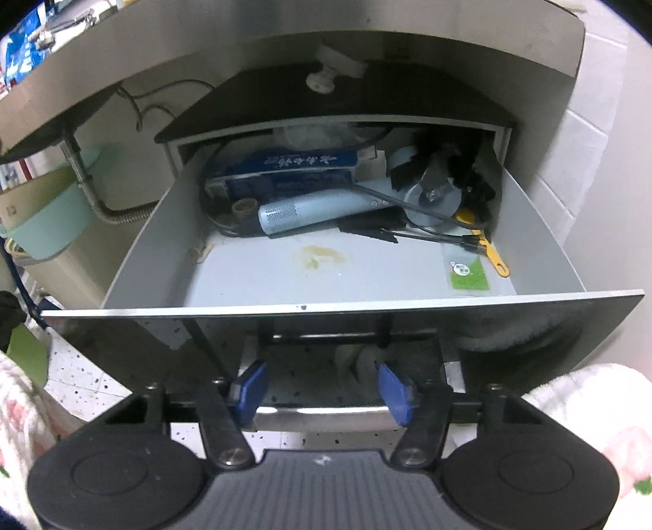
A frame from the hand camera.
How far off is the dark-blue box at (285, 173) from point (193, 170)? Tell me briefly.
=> Measured point to point, point (193, 170) and the dark-blue box at (285, 173) are 13 cm apart.
